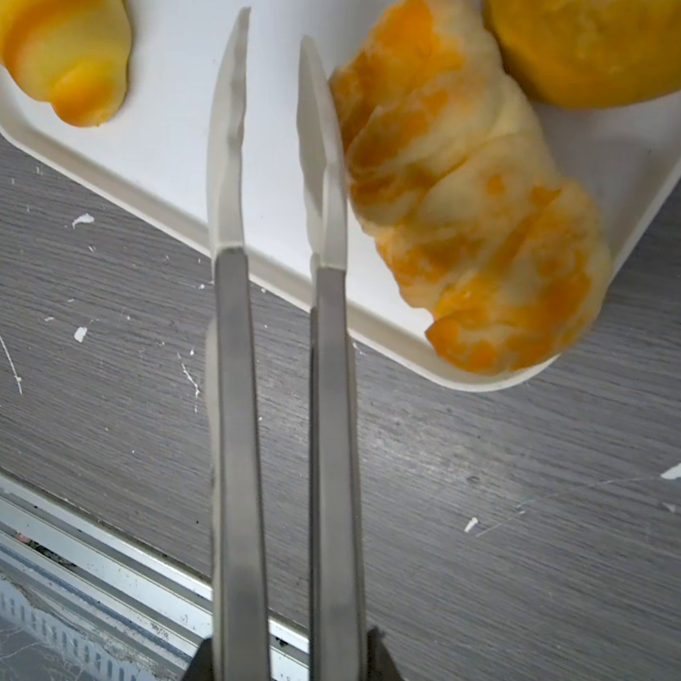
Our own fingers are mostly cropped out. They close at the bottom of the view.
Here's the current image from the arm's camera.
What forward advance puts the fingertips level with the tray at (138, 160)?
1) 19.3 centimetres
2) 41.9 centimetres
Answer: 1)
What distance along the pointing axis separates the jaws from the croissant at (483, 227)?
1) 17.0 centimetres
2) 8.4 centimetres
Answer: 2)
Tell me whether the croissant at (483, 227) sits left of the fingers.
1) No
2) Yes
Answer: 1)
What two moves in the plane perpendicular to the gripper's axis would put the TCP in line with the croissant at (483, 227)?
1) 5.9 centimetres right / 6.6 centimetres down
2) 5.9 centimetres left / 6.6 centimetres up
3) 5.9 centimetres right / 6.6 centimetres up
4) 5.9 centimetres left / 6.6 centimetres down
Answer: 3)
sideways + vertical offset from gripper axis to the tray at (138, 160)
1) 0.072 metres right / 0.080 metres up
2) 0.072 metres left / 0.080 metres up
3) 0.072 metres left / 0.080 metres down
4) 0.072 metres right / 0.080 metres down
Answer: 2)
